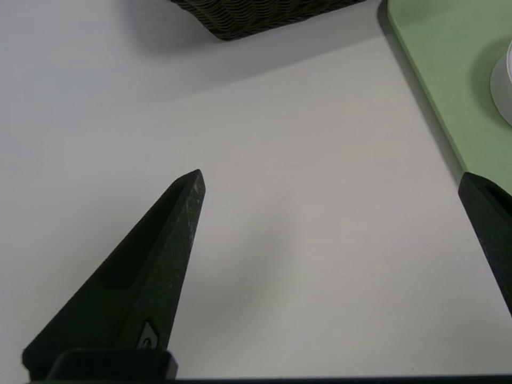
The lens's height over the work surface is 28.4 cm.
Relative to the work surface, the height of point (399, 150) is 0.0 cm.
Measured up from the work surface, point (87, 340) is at 21.9 cm.
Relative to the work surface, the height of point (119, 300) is 21.3 cm.
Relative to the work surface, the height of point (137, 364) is 22.3 cm.
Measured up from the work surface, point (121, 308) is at 21.4 cm.
